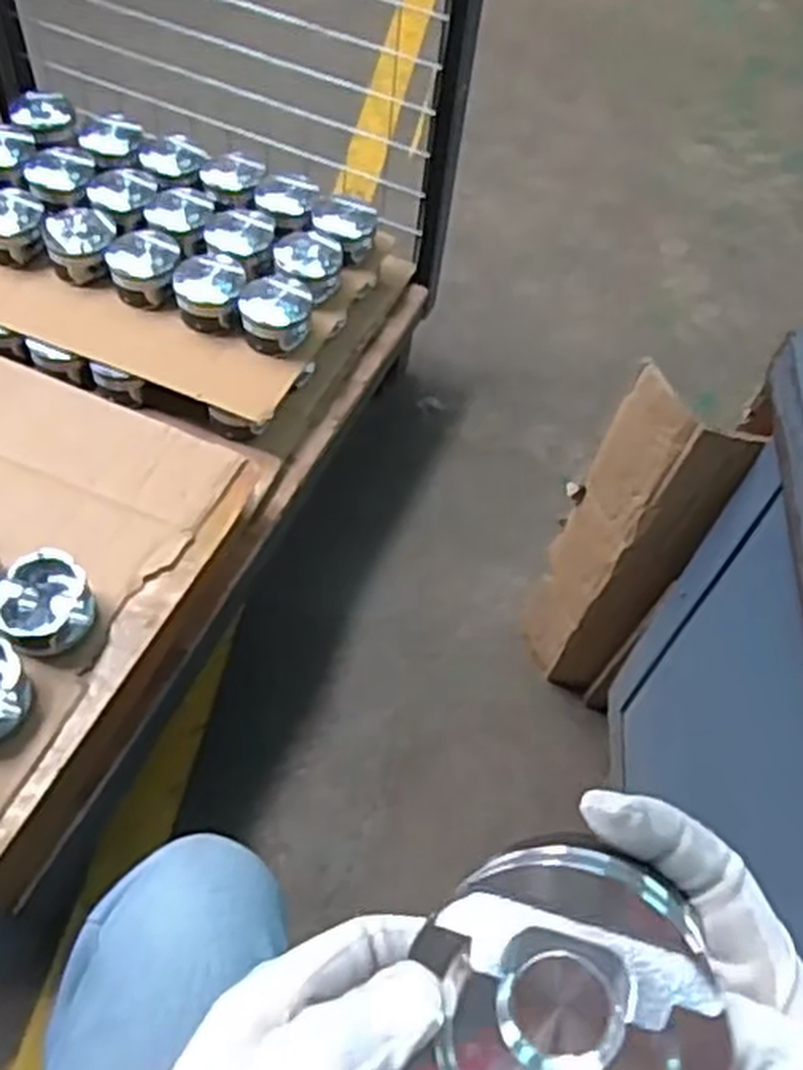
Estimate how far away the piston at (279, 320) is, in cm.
111.1
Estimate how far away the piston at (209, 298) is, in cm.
112.6
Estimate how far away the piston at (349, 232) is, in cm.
120.5
